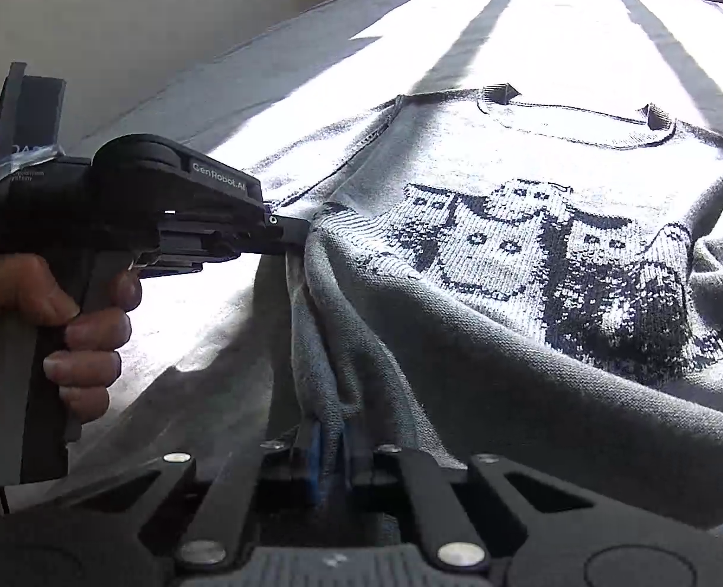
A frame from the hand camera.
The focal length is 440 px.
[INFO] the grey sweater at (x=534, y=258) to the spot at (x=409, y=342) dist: 10.4 centimeters
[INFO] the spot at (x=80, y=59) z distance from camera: 111.9 centimeters
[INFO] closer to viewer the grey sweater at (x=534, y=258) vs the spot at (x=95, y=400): the spot at (x=95, y=400)
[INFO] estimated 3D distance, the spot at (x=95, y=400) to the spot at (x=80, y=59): 153.1 centimeters
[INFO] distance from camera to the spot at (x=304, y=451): 9.7 centimeters
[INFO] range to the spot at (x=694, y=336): 16.8 centimeters
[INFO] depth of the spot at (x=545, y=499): 7.4 centimeters
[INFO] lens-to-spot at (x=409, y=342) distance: 17.4 centimeters
